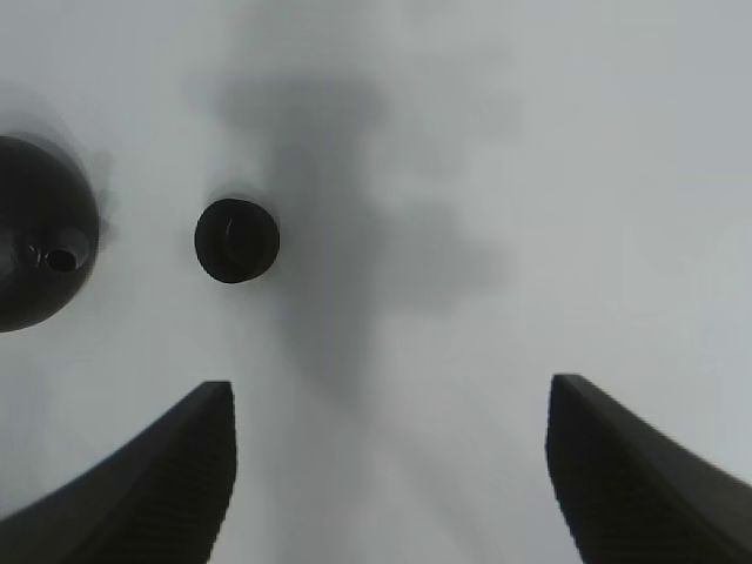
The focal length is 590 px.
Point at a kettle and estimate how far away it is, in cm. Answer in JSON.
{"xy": [35, 235], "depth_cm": 29.1}
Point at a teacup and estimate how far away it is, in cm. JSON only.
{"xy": [236, 241], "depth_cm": 31.3}
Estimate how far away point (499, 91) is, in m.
0.302
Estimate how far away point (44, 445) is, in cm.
40.8
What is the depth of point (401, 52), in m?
0.314
